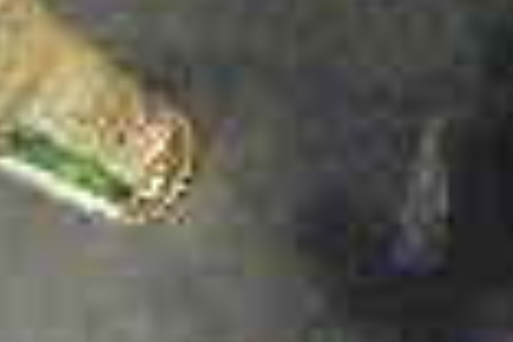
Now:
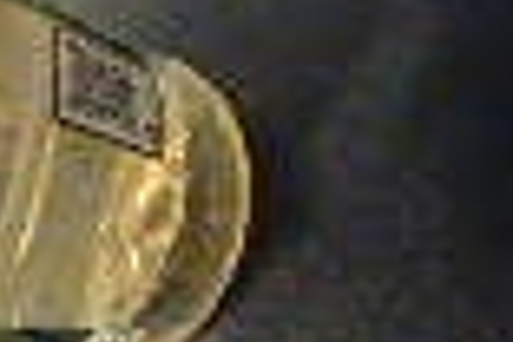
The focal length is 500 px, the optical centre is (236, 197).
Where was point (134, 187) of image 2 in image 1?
[149, 138]
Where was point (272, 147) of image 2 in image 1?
[197, 134]
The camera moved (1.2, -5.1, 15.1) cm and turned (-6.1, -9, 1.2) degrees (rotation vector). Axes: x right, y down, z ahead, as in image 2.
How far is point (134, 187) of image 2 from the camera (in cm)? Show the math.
Same point in image 1: (149, 138)
Lens distortion: small
Without the rotation = (149, 138) rotated by (6.1, 9, -1.2) degrees = (226, 85)
Disparity in y = 85 - 187 = -102 px
Pixels from centre = 85 - 197 = -112 px
Depth = (focal length * move down - pixels from centre * move ahead) / disparity = (500 * (-5.1) - (-112) * 15.1) / (-102) = (-2550 - (-1691.2)) / (-102) = -858.8 / (-102) = 8.4 cm
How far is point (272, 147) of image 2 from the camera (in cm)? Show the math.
Same point in image 1: (197, 134)
Lens distortion: small
Without the rotation = (197, 134) rotated by (6.1, 9, -1.2) degrees = (274, 79)
Disparity in y = 79 - 147 = -68 px
Pixels from centre = 79 - 197 = -118 px
Depth = (focal length * move down - pixels from centre * move ahead) / disparity = (500 * (-5.1) - (-118) * 15.1) / (-68) = (-2550 - (-1781.8)) / (-68) = -768.2 / (-68) = 11.3 cm
